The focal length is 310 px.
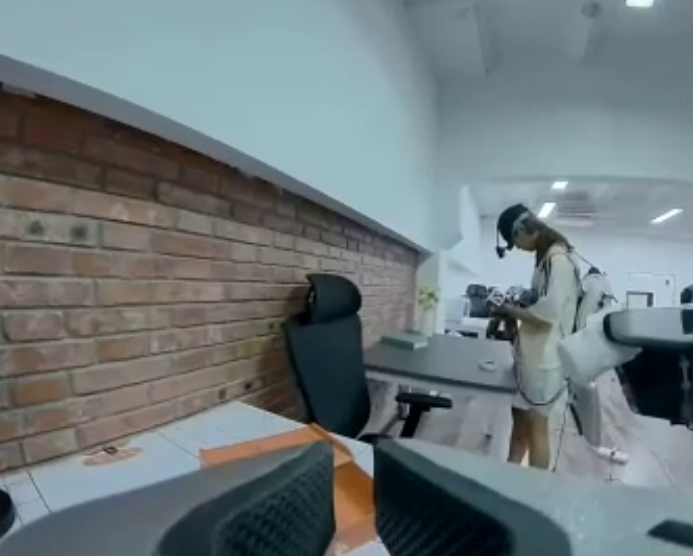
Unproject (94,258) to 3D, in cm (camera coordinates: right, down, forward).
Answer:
(-50.9, -4.4, 54.2)

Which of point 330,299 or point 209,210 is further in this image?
point 330,299

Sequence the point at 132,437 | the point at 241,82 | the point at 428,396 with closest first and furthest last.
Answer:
the point at 132,437
the point at 241,82
the point at 428,396

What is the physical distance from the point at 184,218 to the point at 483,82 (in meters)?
3.000

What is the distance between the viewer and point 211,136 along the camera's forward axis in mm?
628

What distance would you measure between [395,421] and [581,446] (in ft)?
5.001

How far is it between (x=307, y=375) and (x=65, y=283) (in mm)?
723

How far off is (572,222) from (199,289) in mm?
5885

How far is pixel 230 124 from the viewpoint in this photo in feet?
2.205

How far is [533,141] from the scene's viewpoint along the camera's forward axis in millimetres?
2398

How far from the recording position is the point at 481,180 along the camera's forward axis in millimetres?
2601

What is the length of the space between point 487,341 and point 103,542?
2.431 meters

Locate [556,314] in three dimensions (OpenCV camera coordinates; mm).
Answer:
(942, 159, 1264)

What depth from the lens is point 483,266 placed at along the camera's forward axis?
5.495 m

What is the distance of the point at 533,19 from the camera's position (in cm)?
190.2

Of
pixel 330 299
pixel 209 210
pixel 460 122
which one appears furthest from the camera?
pixel 460 122

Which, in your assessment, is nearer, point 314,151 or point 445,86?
point 314,151

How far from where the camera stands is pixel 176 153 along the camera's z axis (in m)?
0.693

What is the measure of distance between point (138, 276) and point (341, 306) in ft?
2.382

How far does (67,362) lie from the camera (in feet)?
1.597

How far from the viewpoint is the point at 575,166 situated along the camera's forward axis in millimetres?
2254

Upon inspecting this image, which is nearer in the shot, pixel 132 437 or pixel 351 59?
pixel 132 437

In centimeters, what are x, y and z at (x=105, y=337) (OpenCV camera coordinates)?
(-50.5, 12.2, 56.1)
